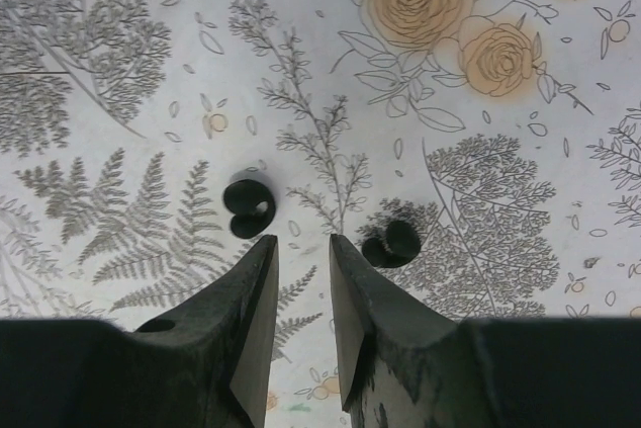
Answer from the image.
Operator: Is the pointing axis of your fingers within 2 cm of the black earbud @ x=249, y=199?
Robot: No.
